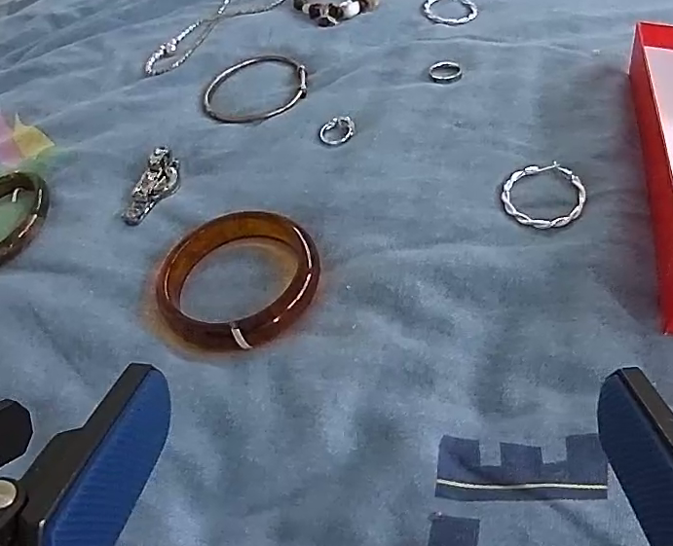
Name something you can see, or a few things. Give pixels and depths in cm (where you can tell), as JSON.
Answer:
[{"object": "silver watch", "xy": [149, 183], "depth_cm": 32.3}, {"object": "amber bangle", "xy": [237, 277]}, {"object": "thin silver hoop", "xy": [256, 91]}, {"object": "twisted silver hoop", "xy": [543, 200]}]

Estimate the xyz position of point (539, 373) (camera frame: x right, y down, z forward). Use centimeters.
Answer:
(7.6, 3.9, 21.6)

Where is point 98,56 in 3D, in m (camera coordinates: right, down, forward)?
(-0.191, -0.165, 0.427)

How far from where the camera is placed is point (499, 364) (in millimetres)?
222

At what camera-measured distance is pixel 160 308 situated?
26.2 cm

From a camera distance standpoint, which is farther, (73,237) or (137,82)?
(137,82)

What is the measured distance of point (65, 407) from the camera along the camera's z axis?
9.16 inches

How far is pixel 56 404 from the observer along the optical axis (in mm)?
234

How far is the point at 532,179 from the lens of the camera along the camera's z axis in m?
0.28

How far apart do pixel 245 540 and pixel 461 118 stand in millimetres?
238

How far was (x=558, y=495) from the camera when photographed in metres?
0.18

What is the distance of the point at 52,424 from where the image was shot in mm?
227

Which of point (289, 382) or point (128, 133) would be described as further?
point (128, 133)

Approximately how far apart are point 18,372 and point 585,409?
0.787 feet

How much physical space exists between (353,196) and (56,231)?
167 mm

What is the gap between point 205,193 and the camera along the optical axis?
12.25 inches

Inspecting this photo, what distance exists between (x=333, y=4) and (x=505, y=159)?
225 mm

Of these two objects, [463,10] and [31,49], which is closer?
[463,10]
